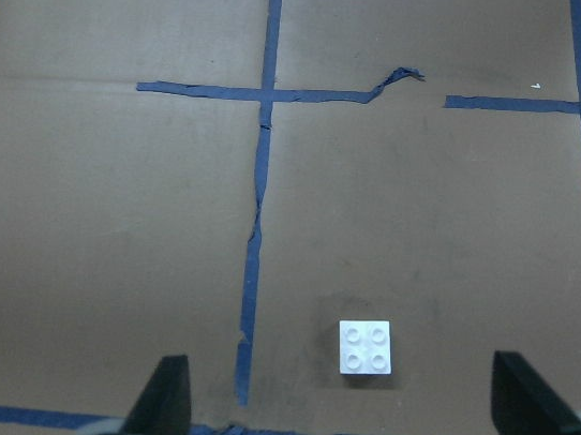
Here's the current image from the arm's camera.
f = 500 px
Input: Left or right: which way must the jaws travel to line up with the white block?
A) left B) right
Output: B) right
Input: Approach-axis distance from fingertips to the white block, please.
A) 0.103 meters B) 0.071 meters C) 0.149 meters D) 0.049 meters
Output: C) 0.149 meters
